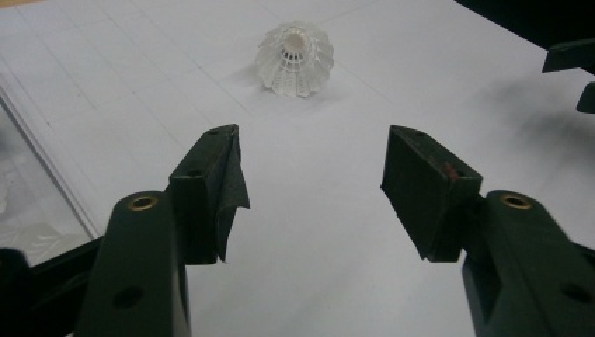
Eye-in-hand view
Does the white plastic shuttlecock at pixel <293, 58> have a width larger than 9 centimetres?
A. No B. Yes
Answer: A
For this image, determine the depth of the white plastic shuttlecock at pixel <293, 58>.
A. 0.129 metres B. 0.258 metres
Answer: B
